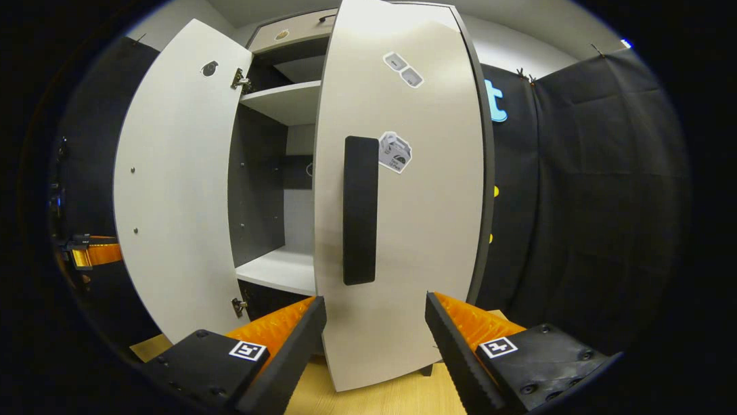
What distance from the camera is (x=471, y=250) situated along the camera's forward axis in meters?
0.31

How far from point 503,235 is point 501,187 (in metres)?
0.25

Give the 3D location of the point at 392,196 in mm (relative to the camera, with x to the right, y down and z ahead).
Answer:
(32, -16, 281)

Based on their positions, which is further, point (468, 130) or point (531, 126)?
point (531, 126)

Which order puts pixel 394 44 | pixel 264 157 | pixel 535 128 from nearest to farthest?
pixel 394 44, pixel 264 157, pixel 535 128

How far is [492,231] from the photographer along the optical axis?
847mm

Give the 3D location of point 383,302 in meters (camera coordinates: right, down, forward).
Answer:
(0.022, 0.165, 0.301)

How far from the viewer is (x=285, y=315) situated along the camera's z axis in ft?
0.36

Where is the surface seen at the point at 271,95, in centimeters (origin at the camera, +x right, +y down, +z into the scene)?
(-21.4, -27.3, 37.5)

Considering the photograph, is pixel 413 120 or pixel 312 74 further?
pixel 312 74

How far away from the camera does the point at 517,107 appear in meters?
0.79

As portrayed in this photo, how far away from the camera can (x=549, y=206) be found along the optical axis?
2.533 ft

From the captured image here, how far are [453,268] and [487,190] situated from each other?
0.15 metres

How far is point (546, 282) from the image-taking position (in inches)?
29.98

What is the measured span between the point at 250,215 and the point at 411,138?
1.394 feet

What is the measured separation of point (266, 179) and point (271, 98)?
0.821 feet

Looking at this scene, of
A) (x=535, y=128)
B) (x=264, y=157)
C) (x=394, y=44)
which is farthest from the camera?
(x=535, y=128)

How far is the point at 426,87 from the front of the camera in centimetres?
26.6

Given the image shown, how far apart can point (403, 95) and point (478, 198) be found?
205 millimetres

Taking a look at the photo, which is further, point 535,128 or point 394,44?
point 535,128

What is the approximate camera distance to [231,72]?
30.3cm

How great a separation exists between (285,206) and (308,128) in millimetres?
280

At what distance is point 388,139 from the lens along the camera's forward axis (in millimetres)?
269
